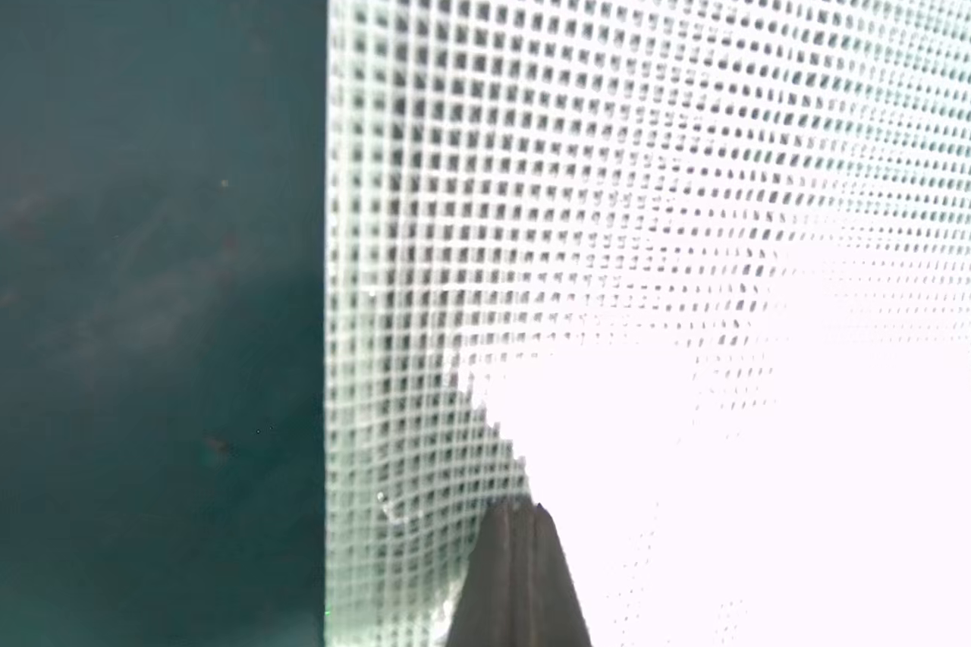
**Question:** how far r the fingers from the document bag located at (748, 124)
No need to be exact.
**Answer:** 0.08 meters

